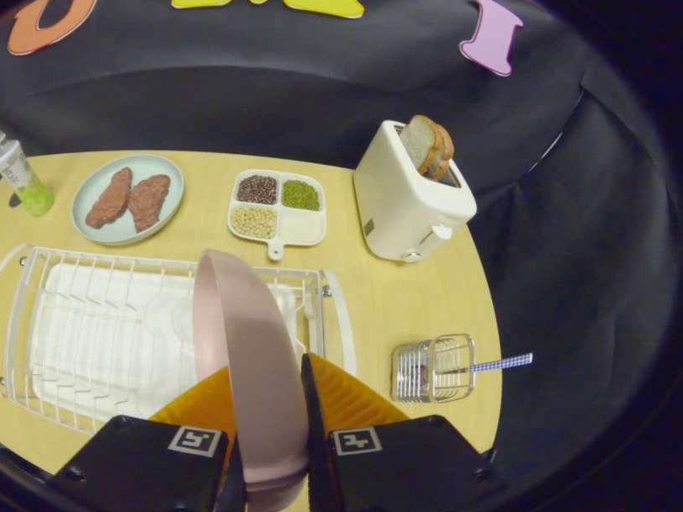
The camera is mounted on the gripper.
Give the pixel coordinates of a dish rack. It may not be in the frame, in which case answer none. x=108, y=339
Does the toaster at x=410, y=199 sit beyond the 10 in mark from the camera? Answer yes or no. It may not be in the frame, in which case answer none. yes
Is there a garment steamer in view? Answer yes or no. no
